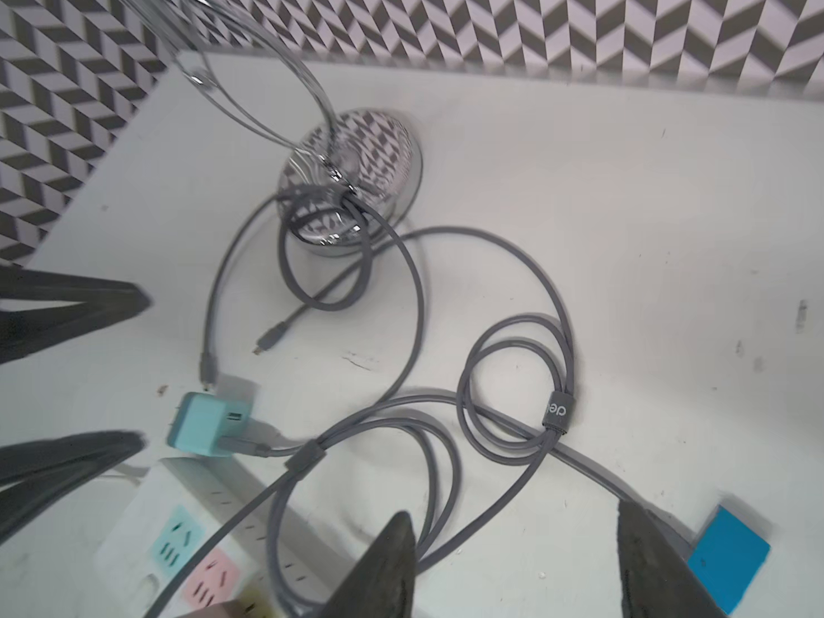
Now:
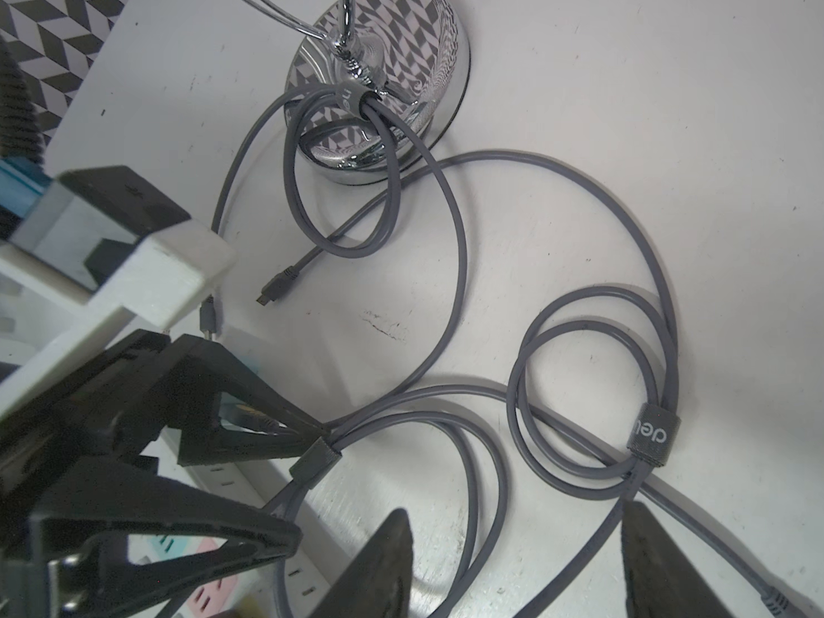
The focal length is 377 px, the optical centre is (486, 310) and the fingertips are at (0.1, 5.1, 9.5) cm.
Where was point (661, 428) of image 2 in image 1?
[562, 405]
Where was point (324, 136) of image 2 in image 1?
[308, 222]
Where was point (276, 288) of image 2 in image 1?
[268, 339]
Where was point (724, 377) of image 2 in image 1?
[604, 370]
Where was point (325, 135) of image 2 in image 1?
[309, 221]
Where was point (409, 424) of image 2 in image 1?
[381, 429]
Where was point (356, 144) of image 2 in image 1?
[331, 226]
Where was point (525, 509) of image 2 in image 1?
[470, 478]
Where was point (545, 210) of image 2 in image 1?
[479, 266]
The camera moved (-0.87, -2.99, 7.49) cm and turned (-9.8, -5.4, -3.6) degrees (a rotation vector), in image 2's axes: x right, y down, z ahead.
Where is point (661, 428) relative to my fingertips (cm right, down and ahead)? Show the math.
In image 1: (562, 405)
Lens distortion: small
With the camera's turn undone = (562, 405) rotated by (9.8, 5.4, 3.6) degrees = (593, 346)
Parallax in y = 346 − 428 = -82 px
Pixels from centre = 346 − 310 = 36 px
Depth = (focal length × move down − pixels from centre × move ahead) / parallax = (377 × (-2.99) − 36 × 7.49) / (-82) = (-1127.23 − 269.64) / (-82) = -1396.87 / (-82) = 17.0 cm
Right of the camera ≈ 7.9 cm
Down from the camera ≈ 5.0 cm
From the fingertips = (right, down, depth) − fingertips = (7.9, 5.0, 17.0) − (0.1, 5.1, 9.5) = (7.8, -0.1, 7.5) cm
Would closing now pinch that exact spot? no
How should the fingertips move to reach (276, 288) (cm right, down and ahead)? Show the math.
In image 1: (268, 339)
Lens distortion: small
With the camera's turn undone = (268, 339) rotated by (9.8, 5.4, 3.6) degrees = (313, 262)
Parallax in x = 313 − 276 = 37 px
Pixels from centre = 313 − 486 = -173 px
Depth = (focal length × move right − pixels from centre × move ahead) / parallax = (377 × (-0.87) − (-173) × 7.49) / 37 = (-327.99 − (-1295.77)) / 37 = 967.78 / 37 = 26.2 cm
Right of the camera ≈ -14.7 cm
Down from the camera ≈ -1.5 cm
From the fingertips = (right, down, depth) − fingertips = (-14.7, -1.5, 26.2) − (0.1, 5.1, 9.5) = (-14.8, -6.6, 16.7) cm
Would closing now pinch that exact spot? no
